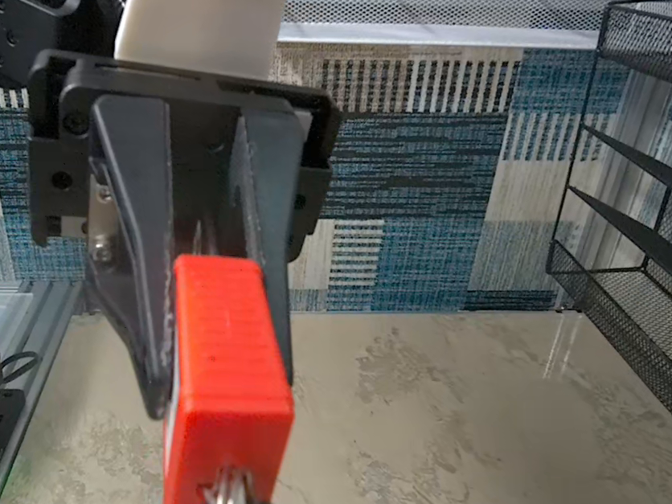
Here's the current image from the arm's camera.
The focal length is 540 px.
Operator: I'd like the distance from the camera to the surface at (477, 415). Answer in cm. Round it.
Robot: approximately 63 cm
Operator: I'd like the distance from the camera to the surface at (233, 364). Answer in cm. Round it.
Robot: approximately 10 cm
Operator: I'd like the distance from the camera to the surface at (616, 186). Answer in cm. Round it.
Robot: approximately 80 cm
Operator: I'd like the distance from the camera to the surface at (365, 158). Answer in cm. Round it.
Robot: approximately 74 cm
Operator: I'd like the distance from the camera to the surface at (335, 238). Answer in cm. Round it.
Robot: approximately 79 cm
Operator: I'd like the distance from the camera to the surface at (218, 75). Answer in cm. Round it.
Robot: approximately 17 cm
